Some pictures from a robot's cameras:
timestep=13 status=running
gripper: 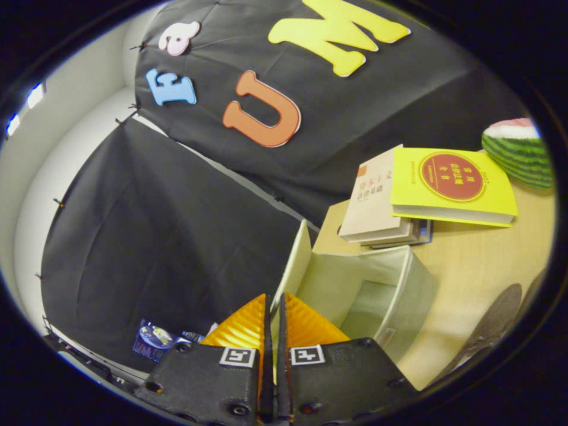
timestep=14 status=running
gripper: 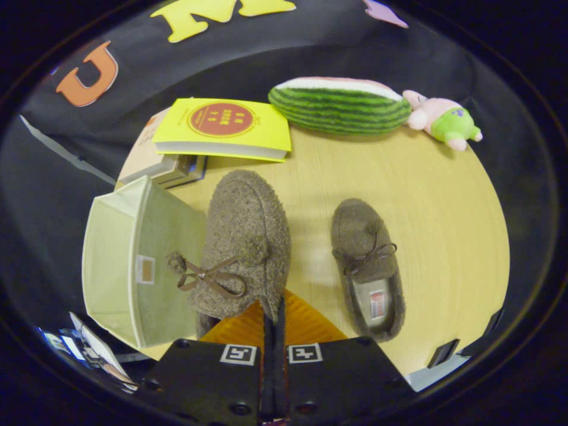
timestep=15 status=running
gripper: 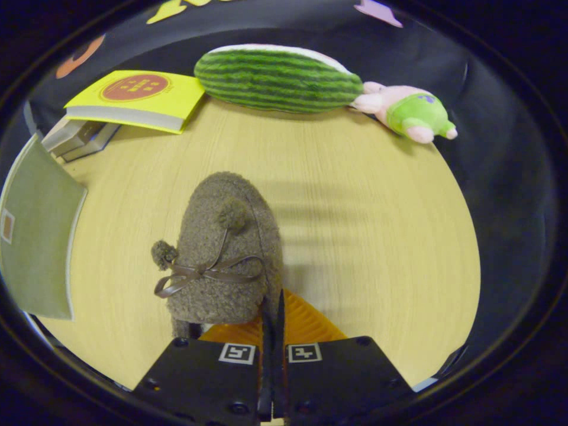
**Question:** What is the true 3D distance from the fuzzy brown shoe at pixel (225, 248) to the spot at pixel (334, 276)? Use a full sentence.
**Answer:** The vector from the fuzzy brown shoe at pixel (225, 248) to the spot at pixel (334, 276) has a length of 13.0 cm.

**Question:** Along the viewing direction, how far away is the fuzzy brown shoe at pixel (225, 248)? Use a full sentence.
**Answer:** In camera coordinates, the fuzzy brown shoe at pixel (225, 248) has a depth of 11.7 cm.

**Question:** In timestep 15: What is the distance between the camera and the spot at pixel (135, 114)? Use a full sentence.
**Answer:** The scene depth at the spot at pixel (135, 114) is 20.0 cm.

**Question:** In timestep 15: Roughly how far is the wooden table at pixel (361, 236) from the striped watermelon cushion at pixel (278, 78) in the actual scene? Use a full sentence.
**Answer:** The vector from the wooden table at pixel (361, 236) to the striped watermelon cushion at pixel (278, 78) has a length of 26.6 cm.

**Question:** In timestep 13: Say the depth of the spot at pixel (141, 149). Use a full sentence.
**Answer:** Measured from the camera, the spot at pixel (141, 149) is 87.1 cm away.

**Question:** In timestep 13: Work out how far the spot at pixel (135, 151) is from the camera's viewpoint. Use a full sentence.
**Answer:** By my estimate, the spot at pixel (135, 151) is 85.8 cm from the camera.

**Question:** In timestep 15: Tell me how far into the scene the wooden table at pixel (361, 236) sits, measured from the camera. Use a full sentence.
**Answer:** The distance between the camera and the wooden table at pixel (361, 236) comes out to 21.5 cm.

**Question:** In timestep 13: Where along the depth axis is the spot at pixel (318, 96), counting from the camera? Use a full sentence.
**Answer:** The distance between the lens and the spot at pixel (318, 96) is 49.6 cm.

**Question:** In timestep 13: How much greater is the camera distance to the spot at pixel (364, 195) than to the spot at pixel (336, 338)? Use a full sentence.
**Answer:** With the spot at pixel (336, 338) set to zero depth, the spot at pixel (364, 195) sits at 37.8 cm.

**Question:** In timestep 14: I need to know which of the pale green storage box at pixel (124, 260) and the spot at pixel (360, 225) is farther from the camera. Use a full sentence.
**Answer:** When the pale green storage box at pixel (124, 260) and the spot at pixel (360, 225) are compared by camera distance, the farther is the pale green storage box at pixel (124, 260).

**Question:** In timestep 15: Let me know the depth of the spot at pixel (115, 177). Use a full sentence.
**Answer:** Measured from the camera, the spot at pixel (115, 177) is 22.0 cm away.

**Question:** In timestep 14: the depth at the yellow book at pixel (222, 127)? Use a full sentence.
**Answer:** The range from the camera to the yellow book at pixel (222, 127) is 33.7 cm.

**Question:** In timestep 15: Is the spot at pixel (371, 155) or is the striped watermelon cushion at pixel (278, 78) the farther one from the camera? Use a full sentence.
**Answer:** Looking at the spot at pixel (371, 155) and the striped watermelon cushion at pixel (278, 78), the one further back is the spot at pixel (371, 155).

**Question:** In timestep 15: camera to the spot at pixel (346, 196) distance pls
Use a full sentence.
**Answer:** The z-distance from the camera to the spot at pixel (346, 196) is 23.6 cm.

